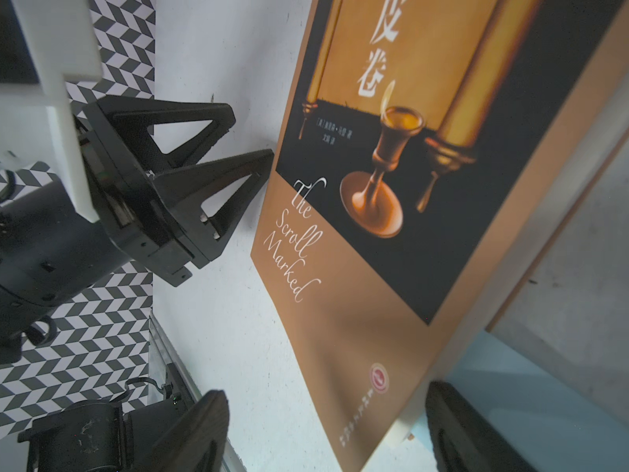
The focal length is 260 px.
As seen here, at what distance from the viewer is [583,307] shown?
77 mm

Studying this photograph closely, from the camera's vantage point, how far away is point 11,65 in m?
0.081

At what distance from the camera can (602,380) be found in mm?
74

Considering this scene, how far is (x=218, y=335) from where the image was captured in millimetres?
259

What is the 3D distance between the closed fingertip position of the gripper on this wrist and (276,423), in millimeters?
119

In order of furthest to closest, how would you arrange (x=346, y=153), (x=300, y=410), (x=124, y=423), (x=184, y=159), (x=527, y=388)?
(x=124, y=423) → (x=184, y=159) → (x=300, y=410) → (x=346, y=153) → (x=527, y=388)

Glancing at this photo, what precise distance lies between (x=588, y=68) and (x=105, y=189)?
174 millimetres

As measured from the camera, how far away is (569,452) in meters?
0.078

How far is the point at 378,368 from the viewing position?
0.324 ft

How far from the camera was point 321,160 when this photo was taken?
0.131 meters

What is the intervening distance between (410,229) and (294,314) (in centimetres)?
8.1

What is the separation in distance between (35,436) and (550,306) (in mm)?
415

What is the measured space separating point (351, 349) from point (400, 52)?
0.106 m

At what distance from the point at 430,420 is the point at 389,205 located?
6.7 cm

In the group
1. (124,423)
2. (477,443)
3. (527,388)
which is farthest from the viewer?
(124,423)

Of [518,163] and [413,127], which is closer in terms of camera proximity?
[518,163]

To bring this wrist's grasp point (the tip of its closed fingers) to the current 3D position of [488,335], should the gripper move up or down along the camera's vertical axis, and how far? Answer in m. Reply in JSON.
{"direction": "up", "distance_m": 0.022}

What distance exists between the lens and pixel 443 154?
0.269ft

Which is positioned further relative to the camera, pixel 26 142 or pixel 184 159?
pixel 184 159

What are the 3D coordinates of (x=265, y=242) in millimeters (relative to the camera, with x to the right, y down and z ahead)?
(-33, 4, 173)

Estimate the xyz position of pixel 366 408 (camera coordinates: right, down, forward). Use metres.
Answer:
(0.019, 0.062, 0.102)

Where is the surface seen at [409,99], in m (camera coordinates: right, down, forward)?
(0.032, -0.043, 0.093)

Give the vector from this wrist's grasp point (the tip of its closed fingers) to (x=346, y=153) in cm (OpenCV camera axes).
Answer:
(1.9, -8.6, 2.3)

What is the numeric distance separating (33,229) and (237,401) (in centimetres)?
19.2

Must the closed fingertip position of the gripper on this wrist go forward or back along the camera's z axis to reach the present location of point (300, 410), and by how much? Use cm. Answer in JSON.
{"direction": "forward", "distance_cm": 7.3}

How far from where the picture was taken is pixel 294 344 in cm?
14.2

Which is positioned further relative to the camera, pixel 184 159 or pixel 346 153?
pixel 184 159
